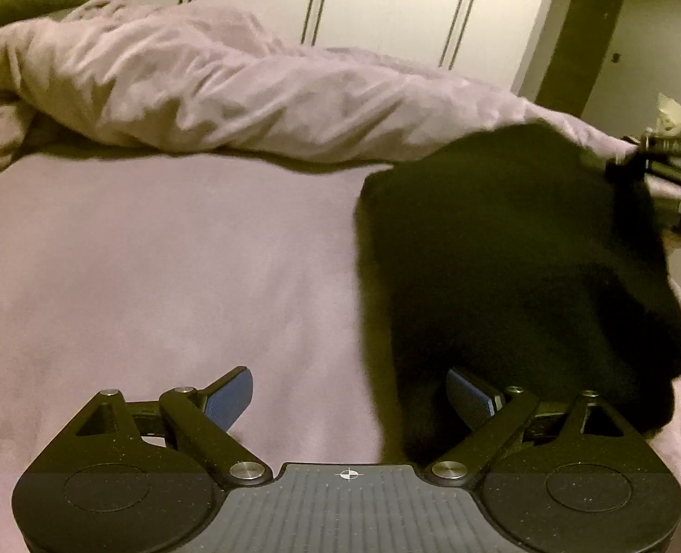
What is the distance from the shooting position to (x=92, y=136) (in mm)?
382

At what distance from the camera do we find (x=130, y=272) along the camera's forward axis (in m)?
0.245

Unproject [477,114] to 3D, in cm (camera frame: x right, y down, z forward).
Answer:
(20.9, -25.3, 45.9)

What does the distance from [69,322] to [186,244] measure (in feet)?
0.418

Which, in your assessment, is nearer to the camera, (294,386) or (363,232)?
(294,386)

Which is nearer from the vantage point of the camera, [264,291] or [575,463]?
[575,463]

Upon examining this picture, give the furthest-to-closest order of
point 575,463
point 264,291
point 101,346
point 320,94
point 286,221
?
1. point 320,94
2. point 286,221
3. point 264,291
4. point 101,346
5. point 575,463

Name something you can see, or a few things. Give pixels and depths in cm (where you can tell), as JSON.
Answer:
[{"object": "black knitted garment", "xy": [507, 270]}, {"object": "lilac bed sheet", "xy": [163, 270], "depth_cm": 25.7}, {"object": "crumpled lilac duvet", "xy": [209, 86], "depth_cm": 39.1}]

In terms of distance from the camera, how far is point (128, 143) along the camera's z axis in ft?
1.318

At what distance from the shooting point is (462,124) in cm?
45.1

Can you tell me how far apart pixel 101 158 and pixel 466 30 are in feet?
6.710

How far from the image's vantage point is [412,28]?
158.5 cm

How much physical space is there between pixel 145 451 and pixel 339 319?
20.4 cm

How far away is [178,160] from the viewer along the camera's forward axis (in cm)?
40.2

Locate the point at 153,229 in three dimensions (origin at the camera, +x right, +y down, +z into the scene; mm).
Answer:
(-179, -46, 292)

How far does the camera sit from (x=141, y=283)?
9.47 inches

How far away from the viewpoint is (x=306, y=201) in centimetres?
37.8

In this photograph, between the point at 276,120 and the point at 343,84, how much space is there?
0.353 feet
